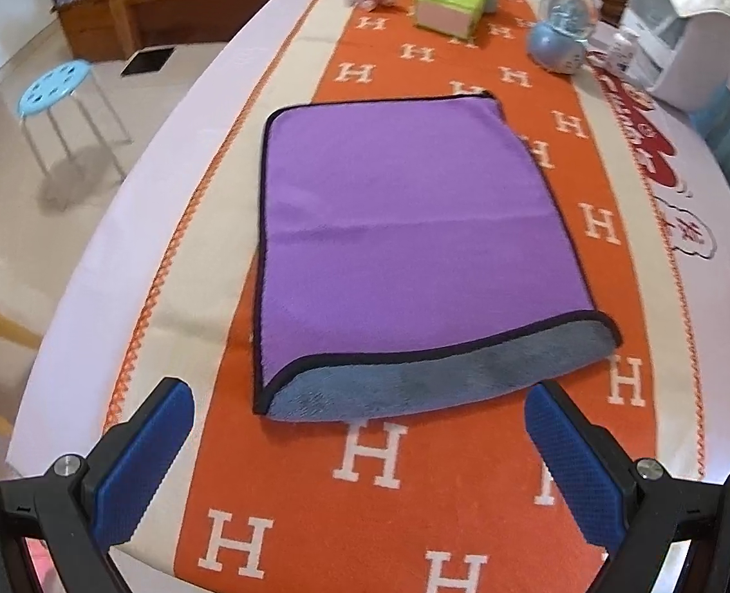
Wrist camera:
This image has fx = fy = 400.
Prompt: Find the depth of the towel at x=409, y=246. A rough figure will do. Answer in a sentence.
Response: In camera coordinates, the towel at x=409, y=246 has a depth of 334 millimetres.

Prompt: does the camera sit more than 600 millimetres from the point at x=114, y=414
Yes or no?
Response: no

Prompt: How far away from the viewer does the point at x=32, y=280 sit? A rough figure will do. Answer in a sentence.
Response: Along the camera's viewing axis, the point at x=32, y=280 is 1097 millimetres out.

Prompt: What's the depth of the point at x=271, y=385 in this frame? A rough figure will do. Answer in a sentence.
Response: The camera sees the point at x=271, y=385 at a depth of 242 millimetres.

Prompt: Give the depth of the point at x=86, y=3 relative to the camera. A rough figure will do. Answer in a sentence.
Response: In this image, the depth of the point at x=86, y=3 is roughly 1338 millimetres.

Prompt: What is the depth value of the point at x=316, y=284? A rough figure will do. Answer in a sentence.
Response: The point at x=316, y=284 has a depth from the camera of 311 millimetres.

Prompt: Tell me the distance between the point at x=86, y=3 and the towel at x=409, y=246. A rough figure will do. Answer in a sentence.
Response: Measured in 3D, the distance from the point at x=86, y=3 to the towel at x=409, y=246 is 2467 millimetres.

